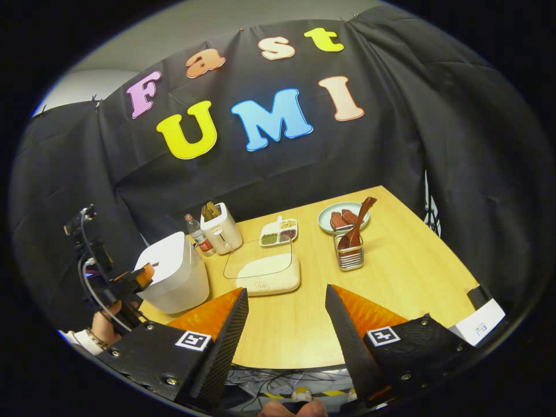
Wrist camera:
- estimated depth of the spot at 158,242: 63.6 cm
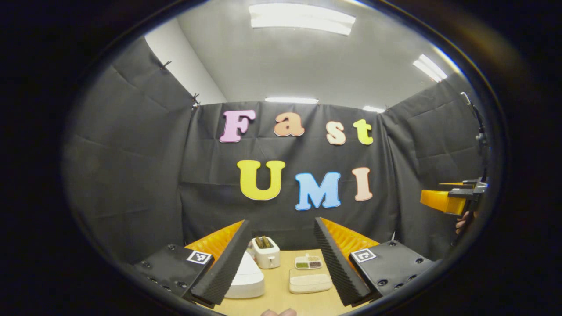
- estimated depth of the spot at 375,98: 250.9 cm
